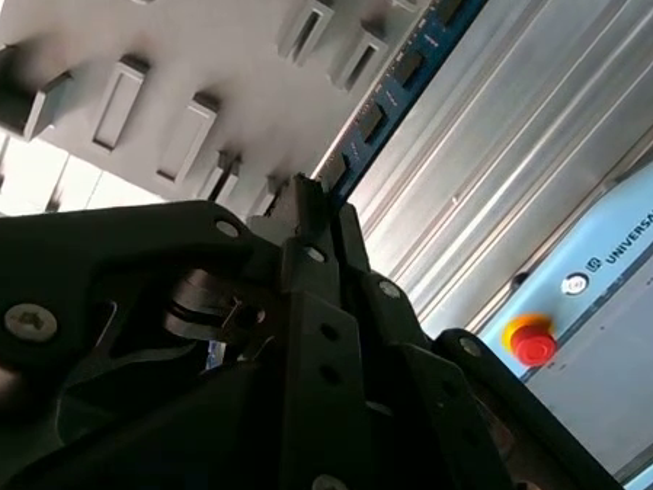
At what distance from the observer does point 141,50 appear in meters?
0.330

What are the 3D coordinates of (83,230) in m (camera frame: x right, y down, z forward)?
(-0.041, -0.002, 0.094)

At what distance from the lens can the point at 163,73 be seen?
337 millimetres

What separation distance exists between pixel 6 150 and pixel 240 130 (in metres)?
0.156

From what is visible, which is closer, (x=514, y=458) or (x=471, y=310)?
(x=514, y=458)

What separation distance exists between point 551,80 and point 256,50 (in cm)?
18.1

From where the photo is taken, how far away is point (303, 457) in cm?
7.2

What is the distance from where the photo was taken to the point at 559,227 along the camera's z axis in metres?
0.420

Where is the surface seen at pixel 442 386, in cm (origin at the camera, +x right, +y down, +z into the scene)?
(1.9, 2.4, 9.9)

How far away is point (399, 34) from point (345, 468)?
0.309m

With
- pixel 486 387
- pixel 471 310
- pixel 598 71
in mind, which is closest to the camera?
pixel 486 387

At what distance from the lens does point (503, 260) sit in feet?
1.409

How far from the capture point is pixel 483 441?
0.090m

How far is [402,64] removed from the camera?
161 mm

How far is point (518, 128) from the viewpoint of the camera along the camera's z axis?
0.381m

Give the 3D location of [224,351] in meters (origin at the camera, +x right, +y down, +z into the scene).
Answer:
(-0.020, 0.021, 0.113)

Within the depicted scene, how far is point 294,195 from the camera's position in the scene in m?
0.158

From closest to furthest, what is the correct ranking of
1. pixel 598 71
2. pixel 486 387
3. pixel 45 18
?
pixel 486 387 < pixel 45 18 < pixel 598 71

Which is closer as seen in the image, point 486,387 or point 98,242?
point 98,242

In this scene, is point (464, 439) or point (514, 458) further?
point (514, 458)

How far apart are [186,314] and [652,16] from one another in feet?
1.170

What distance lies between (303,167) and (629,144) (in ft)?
0.698

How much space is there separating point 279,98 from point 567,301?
9.44 inches
